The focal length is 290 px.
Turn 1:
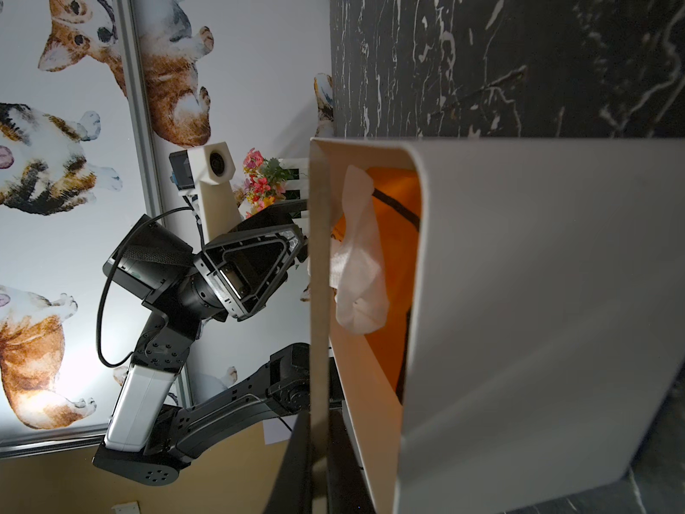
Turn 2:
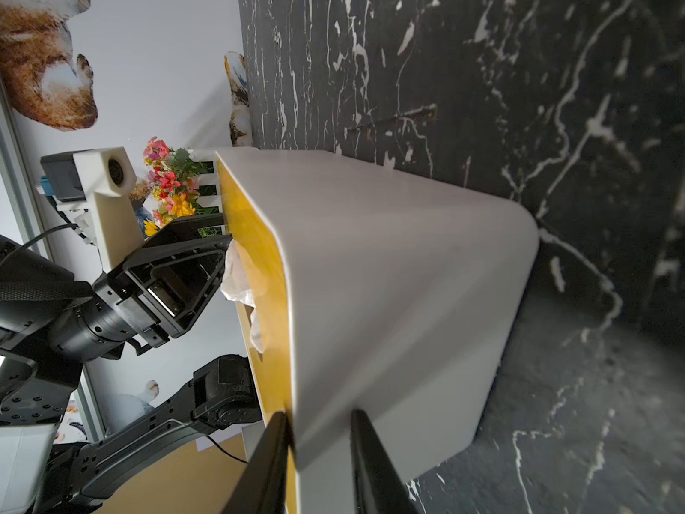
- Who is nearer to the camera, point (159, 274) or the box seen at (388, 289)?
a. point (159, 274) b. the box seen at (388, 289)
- b
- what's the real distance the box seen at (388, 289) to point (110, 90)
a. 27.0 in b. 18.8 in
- a
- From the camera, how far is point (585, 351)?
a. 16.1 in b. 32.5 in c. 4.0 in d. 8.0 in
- c
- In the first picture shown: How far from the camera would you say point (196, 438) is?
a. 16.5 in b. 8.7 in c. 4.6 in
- a
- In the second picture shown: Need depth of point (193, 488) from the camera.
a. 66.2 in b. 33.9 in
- b
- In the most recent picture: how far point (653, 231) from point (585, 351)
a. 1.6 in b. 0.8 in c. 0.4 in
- a
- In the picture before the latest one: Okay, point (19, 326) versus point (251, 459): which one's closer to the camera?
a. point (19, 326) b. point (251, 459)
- a
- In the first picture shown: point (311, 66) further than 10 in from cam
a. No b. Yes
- b
